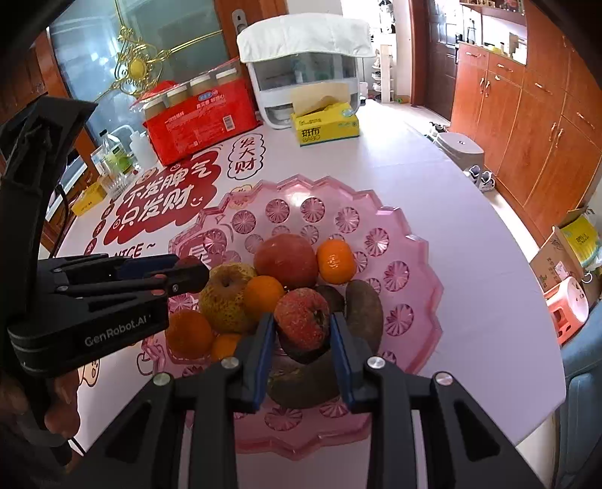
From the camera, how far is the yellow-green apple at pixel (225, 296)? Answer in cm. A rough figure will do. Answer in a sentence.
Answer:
Its depth is about 19 cm.
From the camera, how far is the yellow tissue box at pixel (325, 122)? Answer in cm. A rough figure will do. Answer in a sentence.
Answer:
Its depth is about 40 cm.
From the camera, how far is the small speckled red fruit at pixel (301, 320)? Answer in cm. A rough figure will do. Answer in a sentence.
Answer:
Its depth is about 11 cm.
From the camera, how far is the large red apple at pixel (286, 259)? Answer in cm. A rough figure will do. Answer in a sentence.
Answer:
Its depth is about 21 cm.
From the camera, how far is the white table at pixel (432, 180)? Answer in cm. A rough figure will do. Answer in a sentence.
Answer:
Its depth is about 33 cm.
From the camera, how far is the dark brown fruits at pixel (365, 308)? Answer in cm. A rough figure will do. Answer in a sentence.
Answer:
Its depth is about 18 cm.
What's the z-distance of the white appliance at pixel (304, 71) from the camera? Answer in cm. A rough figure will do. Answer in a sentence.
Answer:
I'd say 40 cm.
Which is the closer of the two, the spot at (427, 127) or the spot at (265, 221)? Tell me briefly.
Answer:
The spot at (265, 221), it seems.
